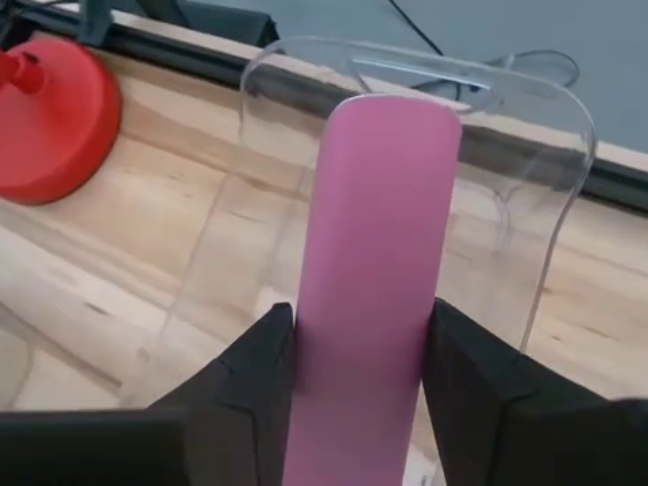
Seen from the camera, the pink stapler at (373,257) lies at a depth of 0.100 metres.
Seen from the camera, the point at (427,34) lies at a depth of 1.282 metres.
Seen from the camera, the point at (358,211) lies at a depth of 0.100 metres.
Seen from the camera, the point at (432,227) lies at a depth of 0.101 metres.
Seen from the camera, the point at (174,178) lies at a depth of 0.344 metres.
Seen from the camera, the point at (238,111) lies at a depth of 0.346 metres.
